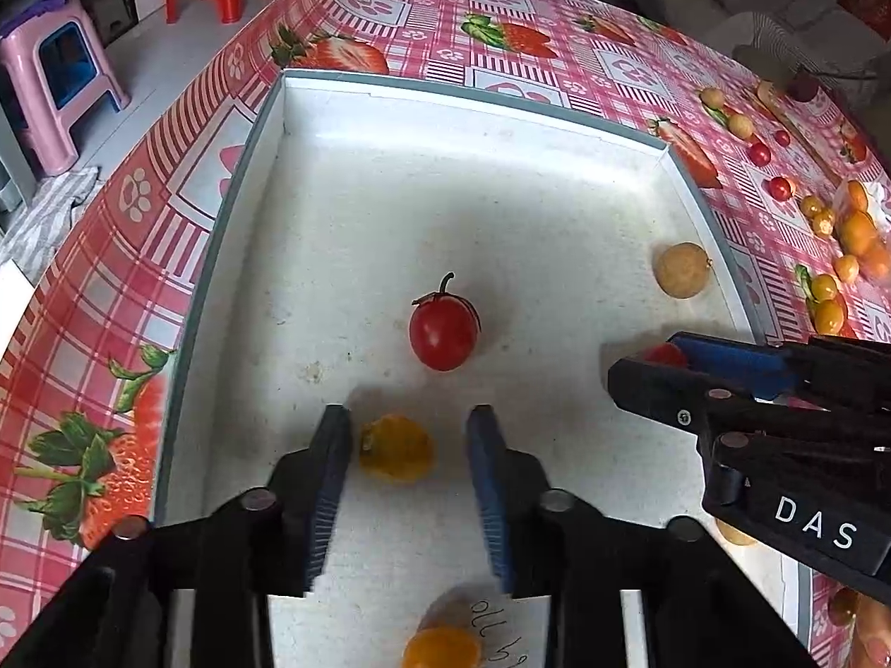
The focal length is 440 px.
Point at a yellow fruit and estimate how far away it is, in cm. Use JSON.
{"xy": [397, 448], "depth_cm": 11.3}
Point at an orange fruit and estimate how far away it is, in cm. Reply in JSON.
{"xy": [440, 661], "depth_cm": 8.1}
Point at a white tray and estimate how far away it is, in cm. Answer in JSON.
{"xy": [291, 154], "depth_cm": 19.0}
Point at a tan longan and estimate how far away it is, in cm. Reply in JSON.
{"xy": [679, 270], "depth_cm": 16.8}
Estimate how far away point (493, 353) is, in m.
0.151
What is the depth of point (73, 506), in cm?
9.3
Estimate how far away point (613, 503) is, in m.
0.127
